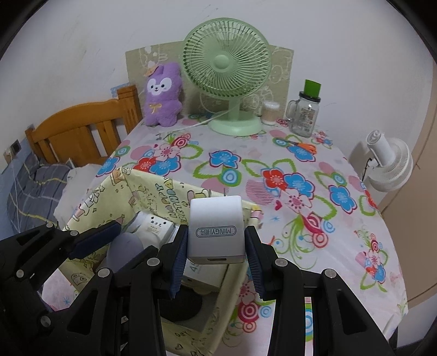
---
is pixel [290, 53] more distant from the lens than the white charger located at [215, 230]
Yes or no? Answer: yes
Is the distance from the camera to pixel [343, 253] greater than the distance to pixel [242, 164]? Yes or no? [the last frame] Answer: no
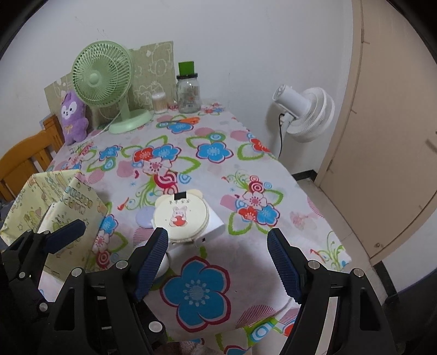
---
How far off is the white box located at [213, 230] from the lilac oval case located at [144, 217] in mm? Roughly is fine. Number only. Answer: 115
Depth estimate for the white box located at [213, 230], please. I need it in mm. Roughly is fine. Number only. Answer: 206
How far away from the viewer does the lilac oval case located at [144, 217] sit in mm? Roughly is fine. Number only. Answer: 244
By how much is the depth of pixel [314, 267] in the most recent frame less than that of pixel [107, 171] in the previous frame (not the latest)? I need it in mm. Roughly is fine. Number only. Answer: 284
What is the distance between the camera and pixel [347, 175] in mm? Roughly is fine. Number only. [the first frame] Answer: 354
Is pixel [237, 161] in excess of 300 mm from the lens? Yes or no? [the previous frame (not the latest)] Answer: yes
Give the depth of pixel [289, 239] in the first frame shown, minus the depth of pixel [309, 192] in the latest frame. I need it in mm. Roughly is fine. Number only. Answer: -1017
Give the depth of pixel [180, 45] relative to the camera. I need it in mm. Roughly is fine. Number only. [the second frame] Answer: 457
